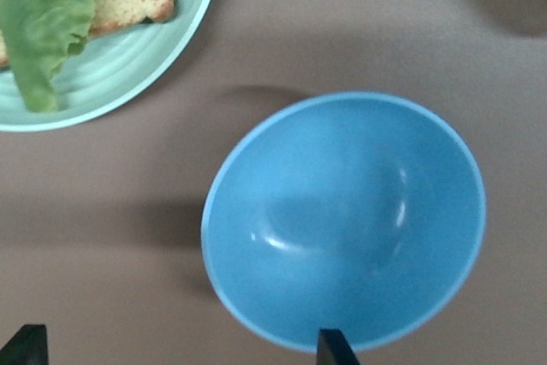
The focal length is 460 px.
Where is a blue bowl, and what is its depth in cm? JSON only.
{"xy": [345, 210], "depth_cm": 26.6}
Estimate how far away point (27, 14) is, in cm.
19.6
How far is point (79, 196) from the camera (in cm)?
26.4
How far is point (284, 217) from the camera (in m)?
0.265
